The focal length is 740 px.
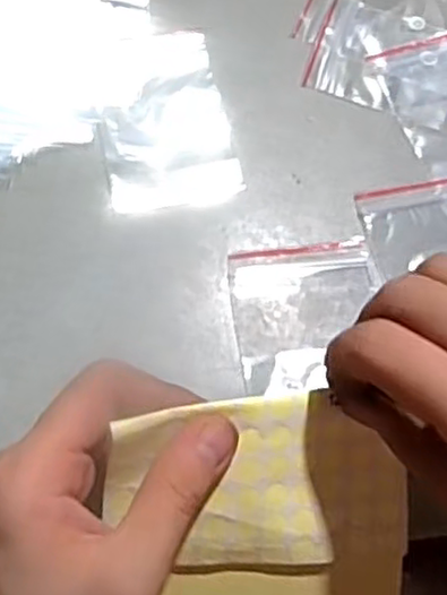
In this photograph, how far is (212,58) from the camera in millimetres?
401

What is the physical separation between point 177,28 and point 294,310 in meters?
0.174

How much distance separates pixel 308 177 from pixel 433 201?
0.214 ft

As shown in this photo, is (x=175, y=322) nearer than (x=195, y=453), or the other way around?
(x=195, y=453)

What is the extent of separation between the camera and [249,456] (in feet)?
0.972

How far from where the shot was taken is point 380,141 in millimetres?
396

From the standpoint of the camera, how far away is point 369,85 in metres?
0.405

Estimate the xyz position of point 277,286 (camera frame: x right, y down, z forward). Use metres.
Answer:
(0.026, -0.006, 0.365)

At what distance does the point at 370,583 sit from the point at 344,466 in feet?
0.191

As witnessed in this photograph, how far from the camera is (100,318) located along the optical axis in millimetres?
356

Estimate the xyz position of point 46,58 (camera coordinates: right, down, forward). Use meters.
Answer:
(-0.097, -0.131, 0.386)

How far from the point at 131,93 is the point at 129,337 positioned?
0.133 m

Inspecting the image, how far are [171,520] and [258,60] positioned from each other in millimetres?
253

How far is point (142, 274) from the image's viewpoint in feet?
1.194

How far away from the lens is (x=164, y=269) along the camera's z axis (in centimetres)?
36.6

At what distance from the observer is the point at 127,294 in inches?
14.18

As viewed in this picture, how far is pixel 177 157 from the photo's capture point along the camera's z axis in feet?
1.253

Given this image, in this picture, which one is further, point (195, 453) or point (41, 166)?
point (41, 166)

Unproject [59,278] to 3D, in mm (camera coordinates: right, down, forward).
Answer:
(-80, -9, 358)

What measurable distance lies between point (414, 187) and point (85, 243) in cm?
17.2
